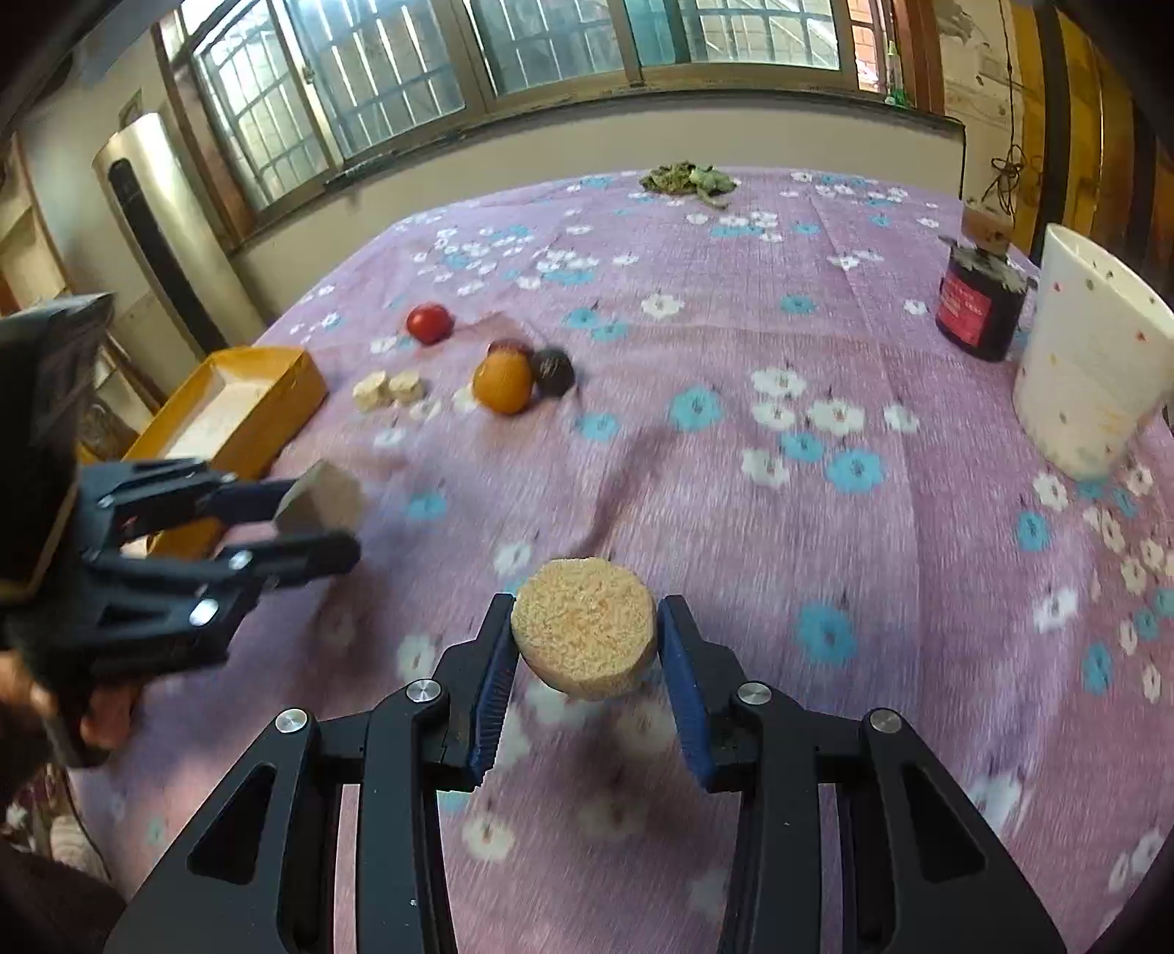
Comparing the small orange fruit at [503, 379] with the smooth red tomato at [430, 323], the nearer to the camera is the small orange fruit.
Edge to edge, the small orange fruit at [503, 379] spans 30 millimeters.
